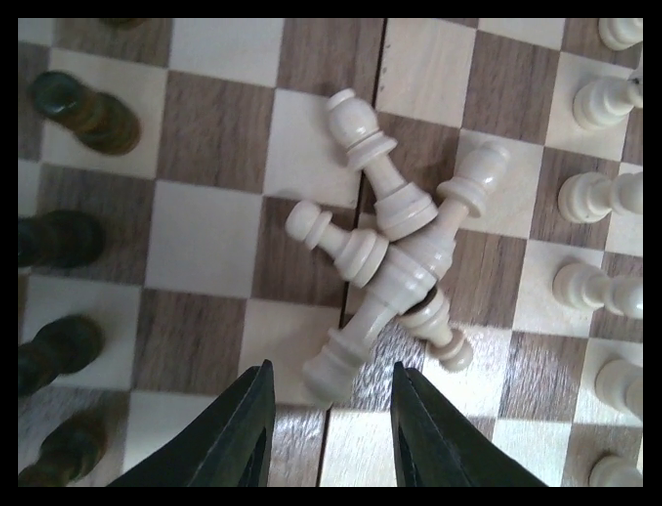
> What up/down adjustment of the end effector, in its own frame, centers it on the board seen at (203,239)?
up 2.8 cm
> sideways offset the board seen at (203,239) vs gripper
left 3.8 cm
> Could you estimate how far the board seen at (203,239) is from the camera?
11.0 cm
